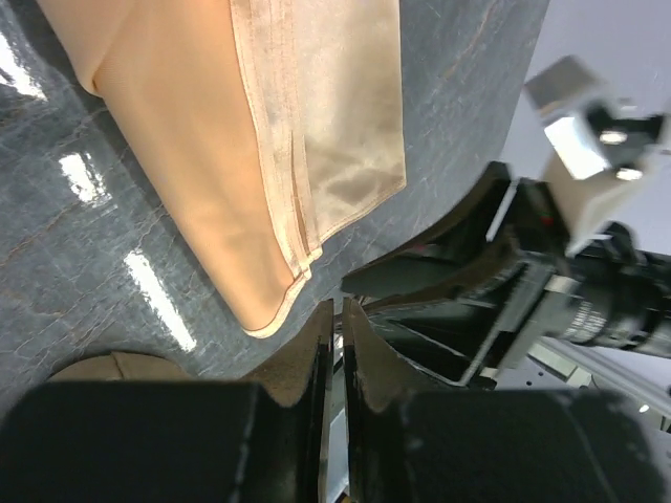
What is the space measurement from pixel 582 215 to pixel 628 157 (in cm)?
3.0

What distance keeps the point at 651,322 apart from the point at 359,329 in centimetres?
17.5

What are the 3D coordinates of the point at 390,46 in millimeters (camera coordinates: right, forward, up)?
(30, 251, 127)

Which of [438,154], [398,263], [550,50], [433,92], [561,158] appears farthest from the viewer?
[550,50]

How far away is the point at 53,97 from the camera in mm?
128

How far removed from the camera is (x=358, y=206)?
0.982 ft

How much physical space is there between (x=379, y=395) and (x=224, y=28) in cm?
14.9

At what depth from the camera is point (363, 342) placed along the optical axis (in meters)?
0.10

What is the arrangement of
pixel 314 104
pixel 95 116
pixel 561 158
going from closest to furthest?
pixel 95 116
pixel 561 158
pixel 314 104

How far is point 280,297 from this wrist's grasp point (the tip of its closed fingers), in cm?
12.1

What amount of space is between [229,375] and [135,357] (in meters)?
0.10

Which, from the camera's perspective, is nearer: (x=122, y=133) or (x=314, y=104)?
(x=122, y=133)

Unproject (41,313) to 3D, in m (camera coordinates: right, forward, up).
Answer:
(-0.118, 0.159, -0.024)

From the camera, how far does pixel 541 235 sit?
183 millimetres

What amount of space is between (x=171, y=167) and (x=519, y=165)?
1.985 feet

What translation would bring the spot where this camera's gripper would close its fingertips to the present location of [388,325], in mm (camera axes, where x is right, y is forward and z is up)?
(28, 79, -21)

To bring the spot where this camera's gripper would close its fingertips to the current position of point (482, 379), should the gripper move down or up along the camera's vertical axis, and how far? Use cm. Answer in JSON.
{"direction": "down", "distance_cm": 5.3}

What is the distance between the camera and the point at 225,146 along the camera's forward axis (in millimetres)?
181

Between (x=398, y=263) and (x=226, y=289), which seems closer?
(x=226, y=289)

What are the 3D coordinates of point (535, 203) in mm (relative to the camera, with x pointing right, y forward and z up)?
(94, 198, 24)

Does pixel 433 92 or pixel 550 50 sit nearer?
pixel 433 92

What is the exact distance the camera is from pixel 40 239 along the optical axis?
0.14m

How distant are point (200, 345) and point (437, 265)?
0.15 meters

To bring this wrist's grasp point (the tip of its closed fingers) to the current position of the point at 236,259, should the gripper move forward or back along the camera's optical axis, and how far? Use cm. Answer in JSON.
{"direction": "forward", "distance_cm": 6.1}

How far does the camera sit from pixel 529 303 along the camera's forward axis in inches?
7.46

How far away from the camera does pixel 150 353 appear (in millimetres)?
219

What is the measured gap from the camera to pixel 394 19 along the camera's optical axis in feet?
0.80
